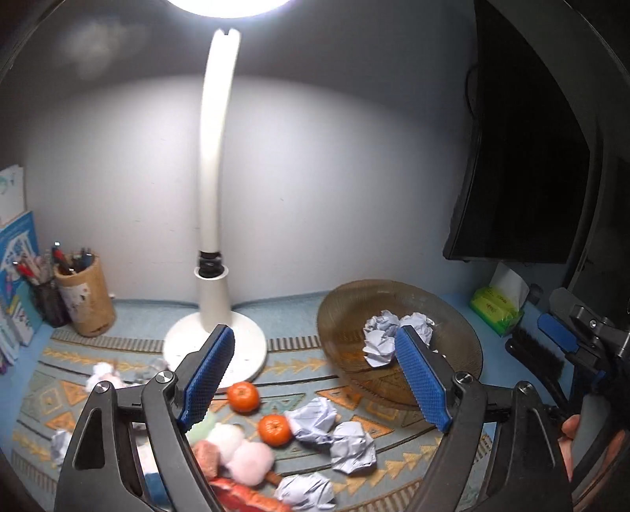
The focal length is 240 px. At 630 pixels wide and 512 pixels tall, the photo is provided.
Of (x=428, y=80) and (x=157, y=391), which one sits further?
(x=428, y=80)

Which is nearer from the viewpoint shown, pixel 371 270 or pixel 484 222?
pixel 484 222

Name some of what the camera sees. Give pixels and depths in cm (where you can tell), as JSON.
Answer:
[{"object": "patterned mat", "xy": [299, 364], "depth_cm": 33.4}, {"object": "amber glass plate", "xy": [347, 311]}, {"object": "white lamp", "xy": [215, 221], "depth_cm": 27.1}, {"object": "pen cup", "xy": [85, 301]}, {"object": "green tissue pack", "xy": [496, 309], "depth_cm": 44.8}, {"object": "table", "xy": [276, 303], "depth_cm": 43.6}]

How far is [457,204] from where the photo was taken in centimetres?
33.7

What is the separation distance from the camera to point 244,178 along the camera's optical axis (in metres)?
0.324

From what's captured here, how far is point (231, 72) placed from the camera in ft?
0.618

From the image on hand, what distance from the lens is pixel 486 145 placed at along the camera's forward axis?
0.276 meters

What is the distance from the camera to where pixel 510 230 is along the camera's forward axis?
369 millimetres

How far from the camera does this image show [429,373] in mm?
77

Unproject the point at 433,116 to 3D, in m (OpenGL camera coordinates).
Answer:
(0.218, 0.265, -0.338)

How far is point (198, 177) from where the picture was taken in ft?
0.794

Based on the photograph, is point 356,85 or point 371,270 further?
point 371,270

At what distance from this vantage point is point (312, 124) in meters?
0.309

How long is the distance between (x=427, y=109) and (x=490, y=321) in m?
0.488

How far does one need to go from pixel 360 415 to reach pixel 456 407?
25.6cm

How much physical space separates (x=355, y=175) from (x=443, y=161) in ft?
0.634

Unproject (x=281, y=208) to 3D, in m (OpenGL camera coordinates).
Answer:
(-0.048, 0.083, -0.361)

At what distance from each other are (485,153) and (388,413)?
1.359 ft
